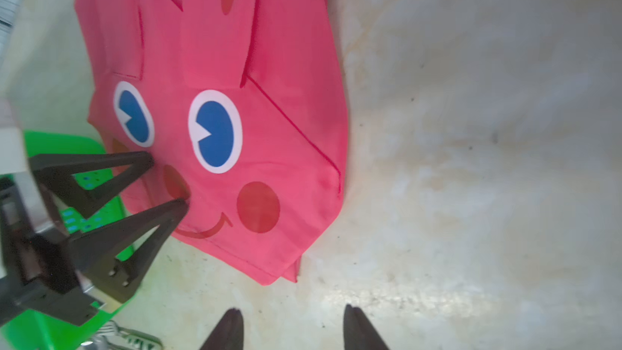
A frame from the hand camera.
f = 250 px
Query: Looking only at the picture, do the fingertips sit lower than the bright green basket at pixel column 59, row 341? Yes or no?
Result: no
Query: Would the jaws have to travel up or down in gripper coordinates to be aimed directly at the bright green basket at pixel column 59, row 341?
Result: down
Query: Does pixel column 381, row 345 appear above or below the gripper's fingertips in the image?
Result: below
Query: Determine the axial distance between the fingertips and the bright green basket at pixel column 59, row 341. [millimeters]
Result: 71mm
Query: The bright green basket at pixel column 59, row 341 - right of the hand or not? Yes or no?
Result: no
